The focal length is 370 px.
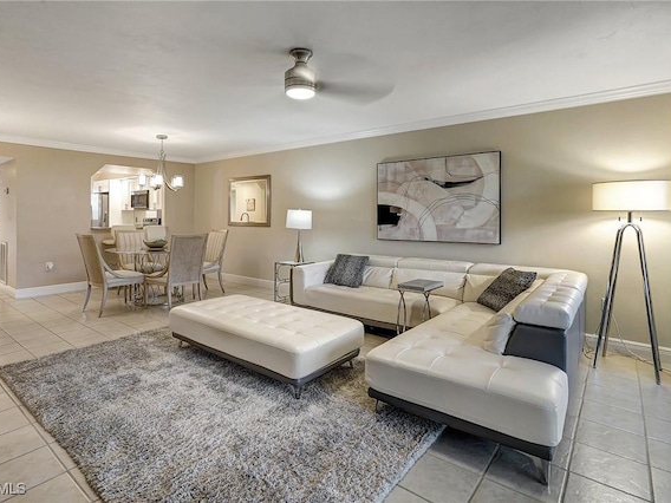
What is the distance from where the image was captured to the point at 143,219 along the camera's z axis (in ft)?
27.7

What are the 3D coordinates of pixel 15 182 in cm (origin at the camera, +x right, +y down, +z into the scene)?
(-475, -103, 531)

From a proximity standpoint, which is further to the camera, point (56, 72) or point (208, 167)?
point (208, 167)

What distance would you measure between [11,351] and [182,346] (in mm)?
1512

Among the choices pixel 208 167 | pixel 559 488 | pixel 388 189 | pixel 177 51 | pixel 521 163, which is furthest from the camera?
pixel 208 167

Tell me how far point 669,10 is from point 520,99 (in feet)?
5.16

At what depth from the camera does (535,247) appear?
3.92m

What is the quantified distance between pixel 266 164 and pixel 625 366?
17.8 feet

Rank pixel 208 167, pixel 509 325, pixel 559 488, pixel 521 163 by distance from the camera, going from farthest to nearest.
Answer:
1. pixel 208 167
2. pixel 521 163
3. pixel 509 325
4. pixel 559 488

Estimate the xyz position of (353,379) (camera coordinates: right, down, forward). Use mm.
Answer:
(135, 972, 2806)

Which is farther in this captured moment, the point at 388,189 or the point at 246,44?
the point at 388,189

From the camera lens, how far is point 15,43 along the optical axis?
2.43m

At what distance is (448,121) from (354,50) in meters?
2.13

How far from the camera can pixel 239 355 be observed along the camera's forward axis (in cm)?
275

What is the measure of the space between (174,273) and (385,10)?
156 inches

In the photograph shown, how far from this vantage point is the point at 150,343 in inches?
139

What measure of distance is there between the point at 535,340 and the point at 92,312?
16.3 ft

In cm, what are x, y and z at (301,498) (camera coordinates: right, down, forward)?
(-15, 106, 157)

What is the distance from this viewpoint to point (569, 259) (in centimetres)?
374

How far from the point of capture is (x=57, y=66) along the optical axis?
2.81m

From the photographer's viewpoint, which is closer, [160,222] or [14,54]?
[14,54]

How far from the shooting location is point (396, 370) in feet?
6.96

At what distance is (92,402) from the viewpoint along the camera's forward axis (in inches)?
92.7
